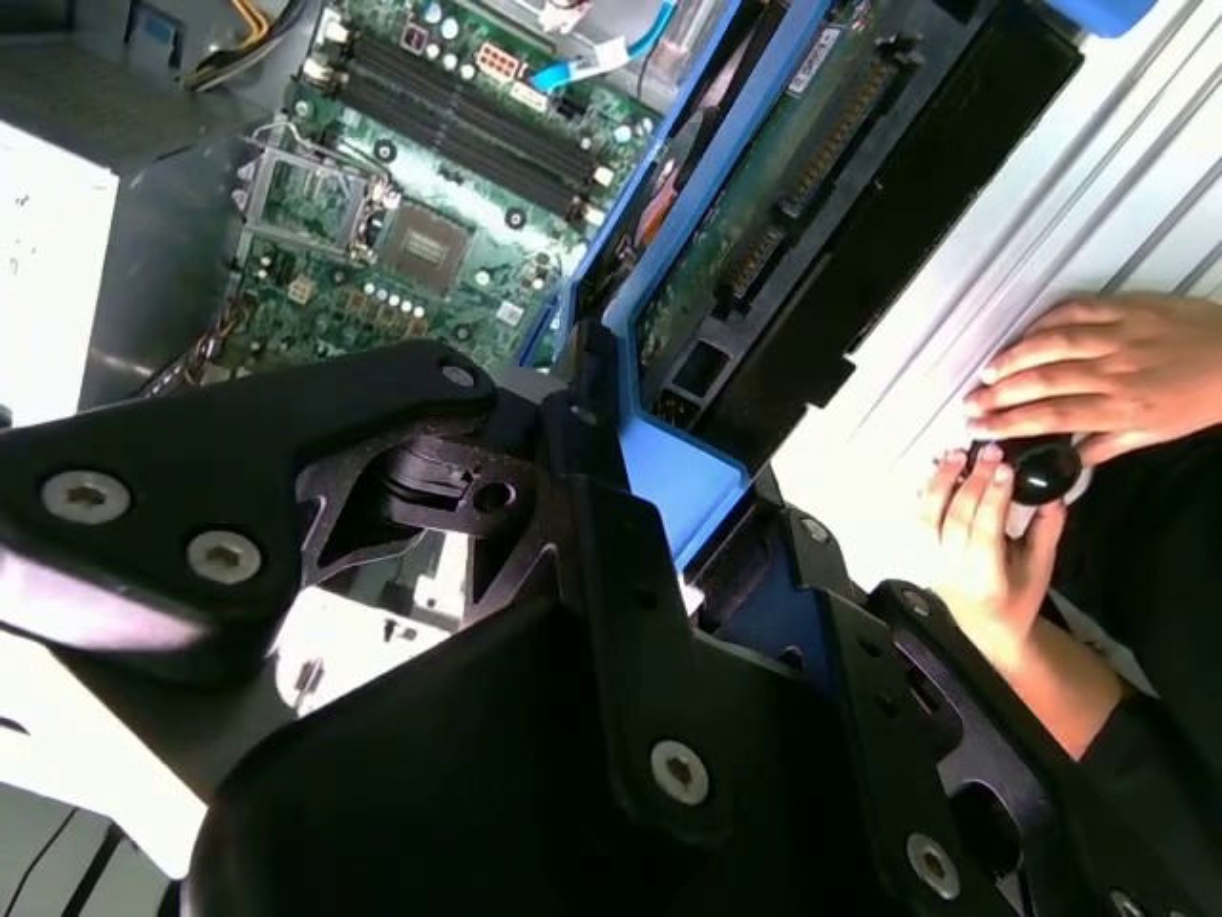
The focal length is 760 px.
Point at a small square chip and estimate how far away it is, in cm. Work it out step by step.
Position in the image: (426, 243)
Endpoints: (390, 230), (461, 263)
Span in pixels = sqrt((461 - 390)^2 + (263 - 230)^2) = 78 px
True span: about 4.1 cm
Depth = focal length * true span / span in pixels = 760 * 4.1 / 78 = 39.9 cm
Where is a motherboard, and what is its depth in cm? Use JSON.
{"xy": [422, 199], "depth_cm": 40.2}
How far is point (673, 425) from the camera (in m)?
0.138
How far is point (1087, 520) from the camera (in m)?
0.758
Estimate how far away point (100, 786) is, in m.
0.068
